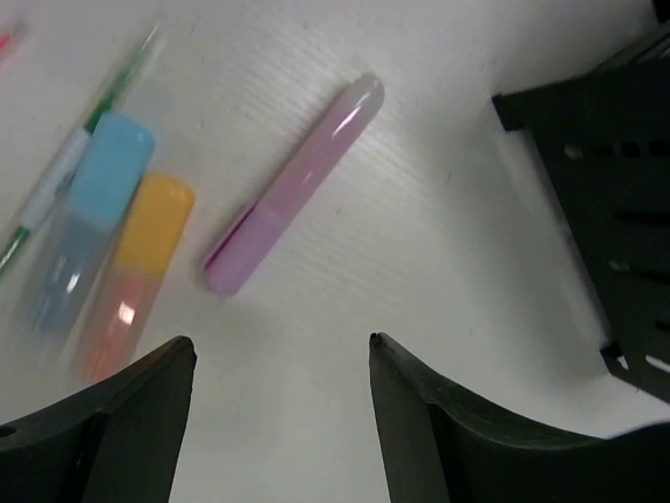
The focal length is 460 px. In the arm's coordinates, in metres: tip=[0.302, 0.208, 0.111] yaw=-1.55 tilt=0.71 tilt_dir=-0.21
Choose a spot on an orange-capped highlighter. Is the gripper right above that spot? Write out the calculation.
Orange-capped highlighter: at (161, 210)
Where the gripper would land: (255, 294)
Offset right in the picture ≈ -0.041 m
Offset up in the picture ≈ 0.042 m
Picture right, in the arm's axes = (cos(yaw), sin(yaw)) = (cos(-1.55), sin(-1.55)) = (0.021, -1.000)
Picture up, in the arm's axes = (-sin(yaw), cos(yaw)) = (1.000, 0.021)
Move = offset right × picture right + offset up × picture up = -0.041 × (0.021, -1.000) + 0.042 × (1.000, 0.021) = (0.041, 0.042) m
New position = tip + move = (0.302, 0.208) + (0.041, 0.042) = (0.343, 0.250) m
Distance to move = √(0.041² + 0.042²) = 0.059 m
Lined up (within 0.02 m)? 0.059 ≥ 0.02, so no
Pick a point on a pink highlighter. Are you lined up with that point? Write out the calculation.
Pink highlighter: at (241, 249)
Where the gripper would land: (255, 294)
Offset right in the picture ≈ -0.006 m
Offset up in the picture ≈ 0.024 m
Picture right, in the arm's axes = (cos(yaw), sin(yaw)) = (cos(-1.55), sin(-1.55)) = (0.021, -1.000)
Picture up, in the arm's axes = (-sin(yaw), cos(yaw)) = (1.000, 0.021)
Move = offset right × picture right + offset up × picture up = -0.006 × (0.021, -1.000) + 0.024 × (1.000, 0.021) = (0.024, 0.007) m
New position = tip + move = (0.302, 0.208) + (0.024, 0.007) = (0.326, 0.215) m
Distance to move = √(0.024² + 0.007²) = 0.025 m
Lined up (within 0.02 m)? 0.025 ≥ 0.02, so no
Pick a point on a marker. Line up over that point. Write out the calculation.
Marker: at (56, 176)
Where the gripper would land: (255, 294)
Offset right in the picture ≈ -0.083 m
Offset up in the picture ≈ 0.057 m
Picture right, in the arm's axes = (cos(yaw), sin(yaw)) = (cos(-1.55), sin(-1.55)) = (0.021, -1.000)
Picture up, in the arm's axes = (-sin(yaw), cos(yaw)) = (1.000, 0.021)
Move = offset right × picture right + offset up × picture up = -0.083 × (0.021, -1.000) + 0.057 × (1.000, 0.021) = (0.055, 0.084) m
New position = tip + move = (0.302, 0.208) + (0.055, 0.084) = (0.357, 0.292) m
Distance to move = √(0.055² + 0.084²) = 0.100 m
Already lined up (within 0.02 m)? 0.100 ≥ 0.02, so no
